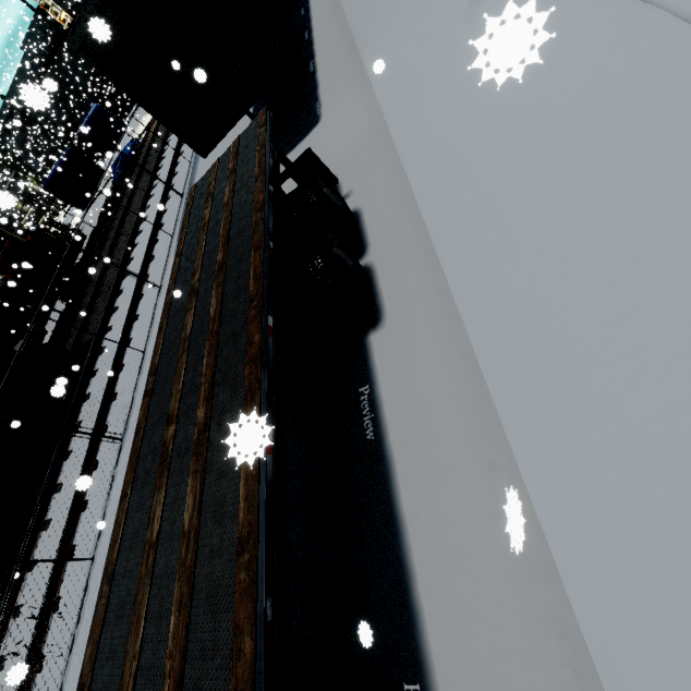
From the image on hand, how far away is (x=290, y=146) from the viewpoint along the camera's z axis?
835 centimetres

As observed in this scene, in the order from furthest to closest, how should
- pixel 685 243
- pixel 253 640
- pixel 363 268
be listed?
pixel 363 268 → pixel 685 243 → pixel 253 640

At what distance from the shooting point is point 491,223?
10.7 feet

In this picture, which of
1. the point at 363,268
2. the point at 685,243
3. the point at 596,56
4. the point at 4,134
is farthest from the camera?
the point at 4,134

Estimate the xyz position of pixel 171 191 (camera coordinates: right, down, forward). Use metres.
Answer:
(-6.18, -5.49, 12.42)

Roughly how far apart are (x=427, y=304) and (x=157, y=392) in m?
3.16

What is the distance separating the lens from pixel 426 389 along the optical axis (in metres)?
3.57

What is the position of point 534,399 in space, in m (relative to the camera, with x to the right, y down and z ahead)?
(1.33, 0.38, 2.46)

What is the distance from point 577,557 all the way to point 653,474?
0.63 meters

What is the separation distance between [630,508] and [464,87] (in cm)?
470

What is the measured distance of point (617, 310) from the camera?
7.74 ft

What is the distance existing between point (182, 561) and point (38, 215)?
9199 cm

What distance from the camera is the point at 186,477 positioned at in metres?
2.84

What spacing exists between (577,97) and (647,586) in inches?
151

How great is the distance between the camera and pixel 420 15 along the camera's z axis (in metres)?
5.73

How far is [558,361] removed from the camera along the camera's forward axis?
246cm

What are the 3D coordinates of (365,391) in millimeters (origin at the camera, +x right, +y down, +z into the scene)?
(236, 540, 4063)

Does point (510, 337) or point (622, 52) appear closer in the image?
point (510, 337)

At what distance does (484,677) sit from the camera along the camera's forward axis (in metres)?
2.44

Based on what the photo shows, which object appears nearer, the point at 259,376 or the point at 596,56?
the point at 259,376

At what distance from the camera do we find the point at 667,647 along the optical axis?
5.52ft

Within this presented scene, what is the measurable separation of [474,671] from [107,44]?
1023 cm

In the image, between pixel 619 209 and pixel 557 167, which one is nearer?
pixel 619 209
